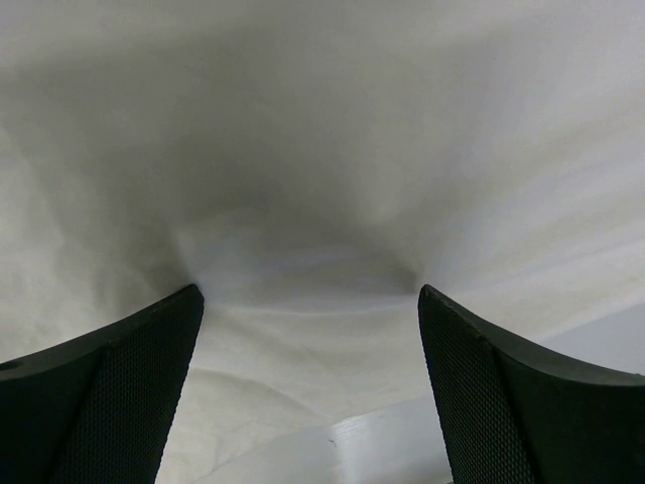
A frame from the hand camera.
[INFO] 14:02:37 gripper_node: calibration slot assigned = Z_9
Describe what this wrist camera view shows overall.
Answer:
A pale, softly wrinkled sheet of material, which looks like cloth, fills most of the view. Two dark, textured shapes that look like gripper fingers reach in from the lower left and lower right. A smooth, light grey surface shows beyond the edge of the material at the bottom right.
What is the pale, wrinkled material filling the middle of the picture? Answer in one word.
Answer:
Cloth
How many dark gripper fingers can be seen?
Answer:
Two fingers
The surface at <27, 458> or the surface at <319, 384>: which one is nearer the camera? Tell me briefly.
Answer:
The nearer one is the surface at <27, 458>.
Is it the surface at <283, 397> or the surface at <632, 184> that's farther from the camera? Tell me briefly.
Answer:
It's the surface at <283, 397>.
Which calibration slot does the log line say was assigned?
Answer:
The assigned calibration slot is Z_9.
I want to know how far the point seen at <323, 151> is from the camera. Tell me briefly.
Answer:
It's about 4.7 in away.
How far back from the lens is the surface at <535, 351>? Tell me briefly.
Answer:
It's about 3.4 in away.
